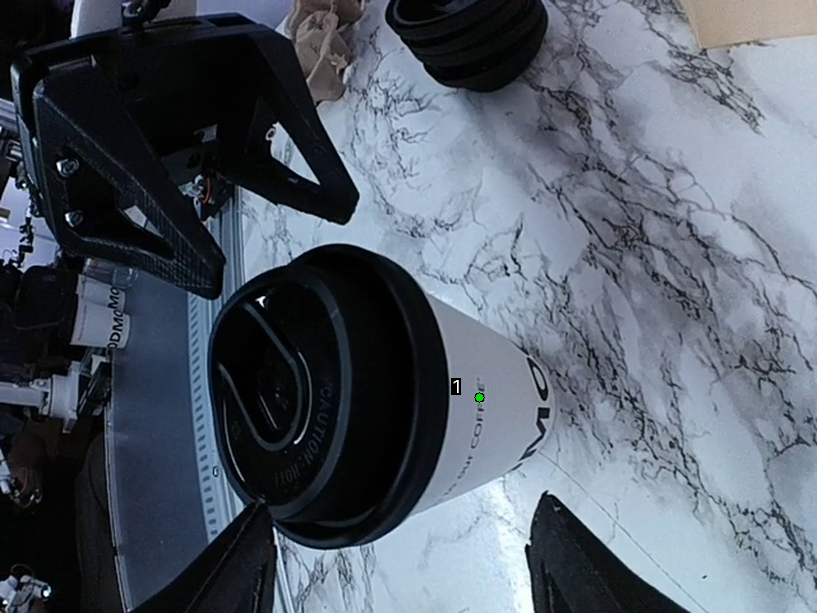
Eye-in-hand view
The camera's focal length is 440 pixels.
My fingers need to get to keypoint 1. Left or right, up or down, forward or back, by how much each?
0.8 in right, then 0.6 in up, then 1.2 in forward
